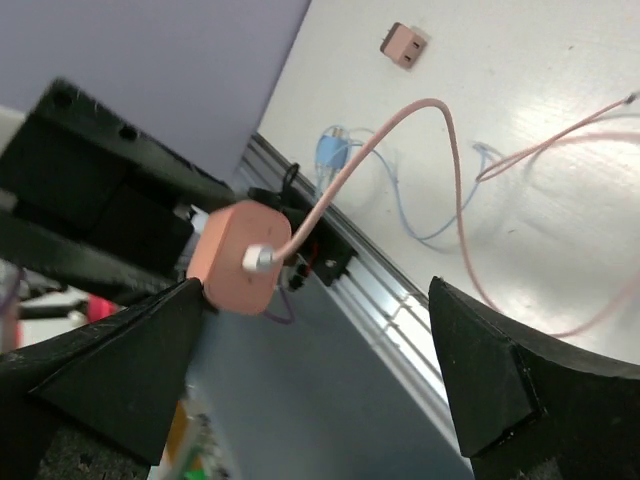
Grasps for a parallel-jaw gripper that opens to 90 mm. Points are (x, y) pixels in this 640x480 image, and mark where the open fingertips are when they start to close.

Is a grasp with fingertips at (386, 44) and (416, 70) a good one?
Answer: Yes

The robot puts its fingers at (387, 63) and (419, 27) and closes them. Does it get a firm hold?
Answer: Yes

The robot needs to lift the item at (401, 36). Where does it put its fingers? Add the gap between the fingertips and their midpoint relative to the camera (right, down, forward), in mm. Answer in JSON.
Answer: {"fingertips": [[391, 70], [420, 25]], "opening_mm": 63, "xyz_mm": [102, -249, 513]}

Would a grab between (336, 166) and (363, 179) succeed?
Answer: No

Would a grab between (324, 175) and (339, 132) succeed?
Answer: Yes

